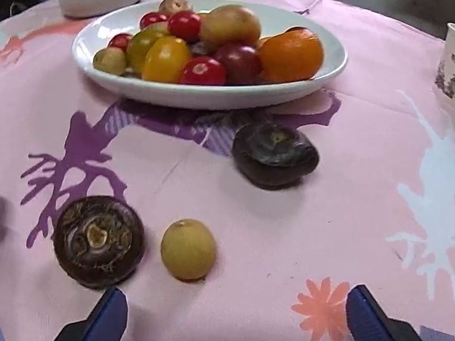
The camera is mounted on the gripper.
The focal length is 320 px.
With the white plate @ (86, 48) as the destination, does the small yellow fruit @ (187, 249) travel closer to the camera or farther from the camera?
farther

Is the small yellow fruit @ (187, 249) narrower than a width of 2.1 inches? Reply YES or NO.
YES

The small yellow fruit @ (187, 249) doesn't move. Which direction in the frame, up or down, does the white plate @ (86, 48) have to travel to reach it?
down

